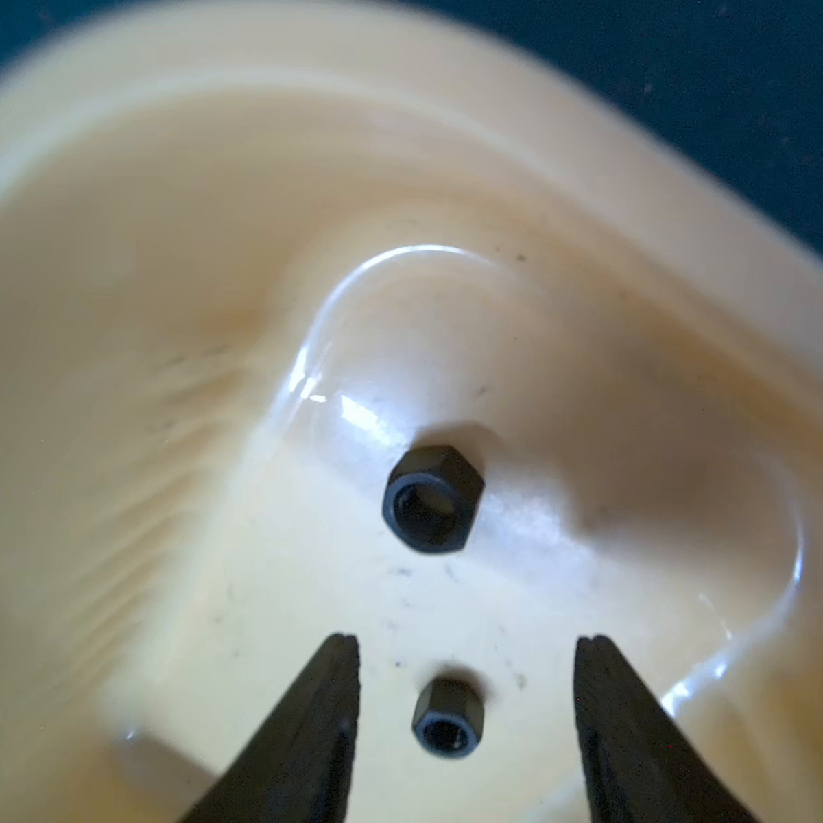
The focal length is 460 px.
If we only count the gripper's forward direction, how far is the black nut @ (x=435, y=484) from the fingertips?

17 millimetres

